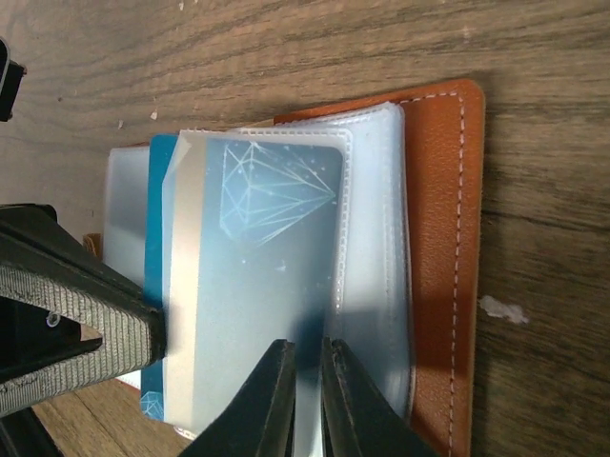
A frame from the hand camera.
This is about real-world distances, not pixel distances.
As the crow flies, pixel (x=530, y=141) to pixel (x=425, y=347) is 1.9 inches.
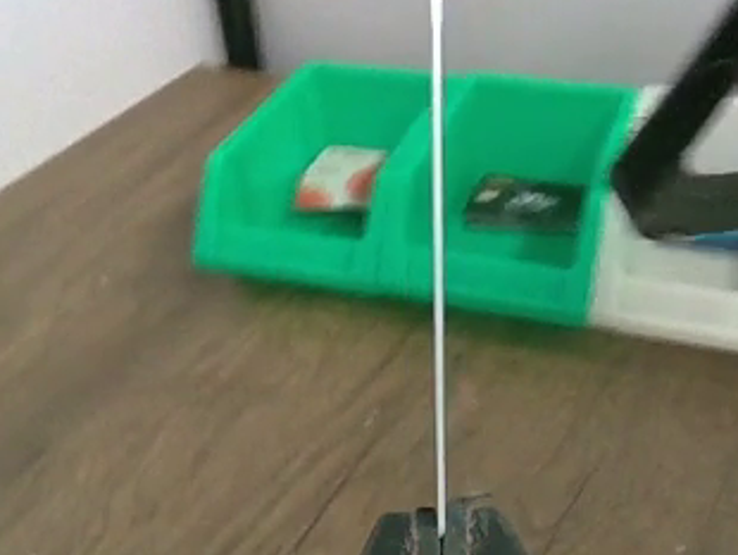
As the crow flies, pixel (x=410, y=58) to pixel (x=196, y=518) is 19.8 inches.
